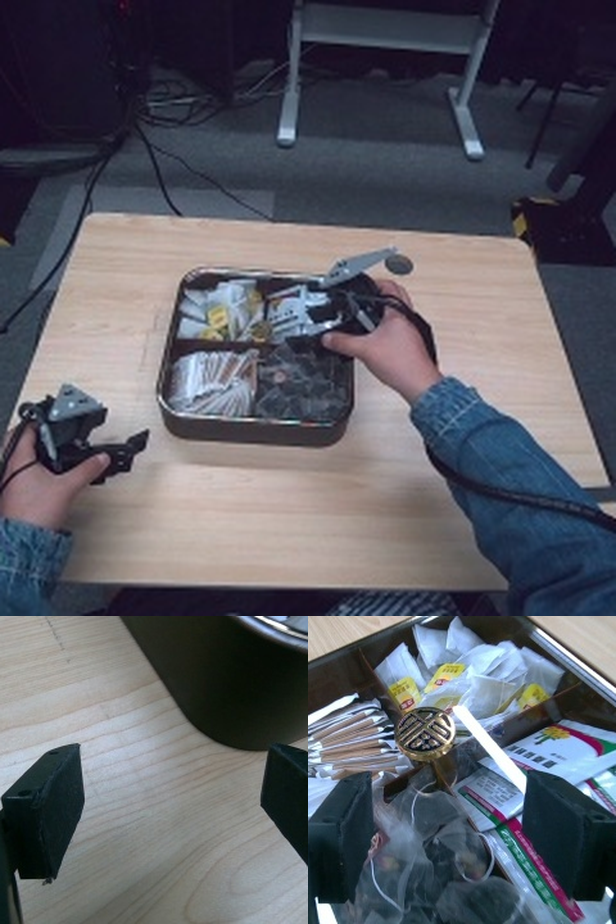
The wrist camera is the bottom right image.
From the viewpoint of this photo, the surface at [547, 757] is 185 millimetres away.
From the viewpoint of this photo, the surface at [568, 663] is 212 millimetres away.
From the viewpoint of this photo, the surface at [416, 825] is 150 millimetres away.
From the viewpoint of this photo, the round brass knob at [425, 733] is 147 millimetres away.
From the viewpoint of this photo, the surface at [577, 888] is 78 millimetres away.
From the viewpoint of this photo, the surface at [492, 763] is 194 millimetres away.
